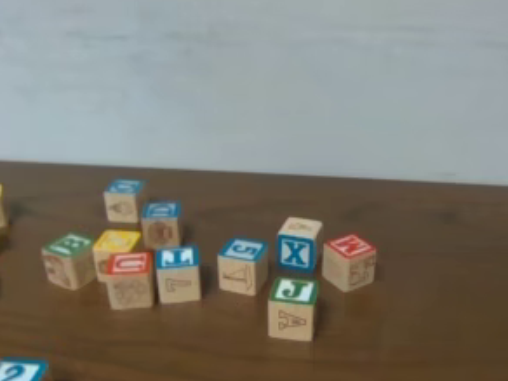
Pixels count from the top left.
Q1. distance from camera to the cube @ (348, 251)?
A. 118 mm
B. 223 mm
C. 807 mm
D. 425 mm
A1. D. 425 mm

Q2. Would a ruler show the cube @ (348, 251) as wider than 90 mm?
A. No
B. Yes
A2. A. No

